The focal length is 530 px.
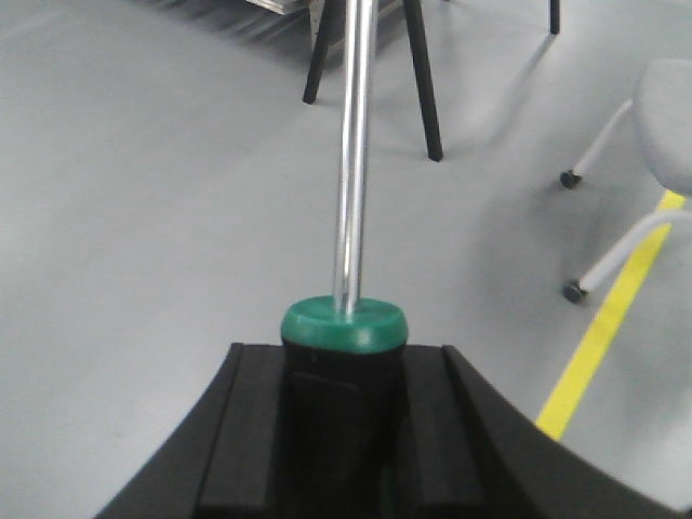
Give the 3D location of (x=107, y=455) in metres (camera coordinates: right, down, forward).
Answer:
(-0.505, 0.459, 1.144)

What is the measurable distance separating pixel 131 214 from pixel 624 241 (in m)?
1.33

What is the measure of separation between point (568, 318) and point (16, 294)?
142.8 cm

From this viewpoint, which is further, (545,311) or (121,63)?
(121,63)

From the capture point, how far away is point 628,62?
216.9 cm

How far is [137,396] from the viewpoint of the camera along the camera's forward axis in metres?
1.23

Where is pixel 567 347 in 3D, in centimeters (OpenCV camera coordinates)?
(53.6, 26.3, 131.0)

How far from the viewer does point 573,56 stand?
7.208 feet

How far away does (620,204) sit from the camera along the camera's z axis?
1.63m

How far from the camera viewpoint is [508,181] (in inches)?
66.93

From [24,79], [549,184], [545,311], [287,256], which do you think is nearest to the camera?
[545,311]

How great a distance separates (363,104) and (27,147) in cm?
203.3

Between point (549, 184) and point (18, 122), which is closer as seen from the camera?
point (549, 184)

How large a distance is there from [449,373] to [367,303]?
0.02 meters

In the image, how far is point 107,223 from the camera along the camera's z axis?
1590 mm

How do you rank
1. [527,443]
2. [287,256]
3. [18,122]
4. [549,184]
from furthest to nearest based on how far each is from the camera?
1. [18,122]
2. [549,184]
3. [287,256]
4. [527,443]

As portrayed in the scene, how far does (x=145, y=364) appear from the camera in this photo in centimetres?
128.4

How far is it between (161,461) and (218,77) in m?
2.18

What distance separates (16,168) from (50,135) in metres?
0.17

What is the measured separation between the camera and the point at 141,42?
2.27 m

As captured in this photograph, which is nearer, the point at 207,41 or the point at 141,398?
the point at 141,398

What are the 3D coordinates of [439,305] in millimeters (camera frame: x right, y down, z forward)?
(242, 171, 1386)

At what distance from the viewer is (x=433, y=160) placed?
1765 millimetres
